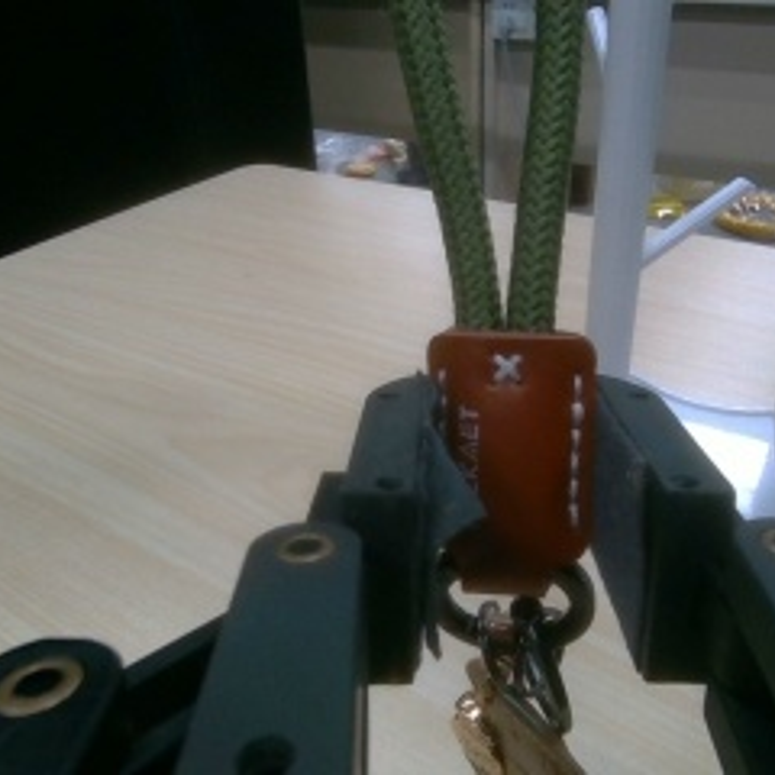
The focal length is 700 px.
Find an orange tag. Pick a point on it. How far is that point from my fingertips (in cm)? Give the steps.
Where the fingertips would meet: pixel (496, 428), depth ≈ 11.2 cm
Orange tag: pixel (515, 379), depth ≈ 8.3 cm
Forward = object depth - fingertip depth = 8.3 - 11.2 = -2.9 cm
Right of the fingertips ≈ 0.0 cm
Down from the fingertips ≈ -0.7 cm
Straight-line distance = sqrt(forward^2 + right^2 + down^2) = sqrt((-2.9)^2 + 0.0^2 + (-0.7)^2) = 3.0 cm
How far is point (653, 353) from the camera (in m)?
0.375
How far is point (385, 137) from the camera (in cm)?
200.3
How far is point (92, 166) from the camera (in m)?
1.001
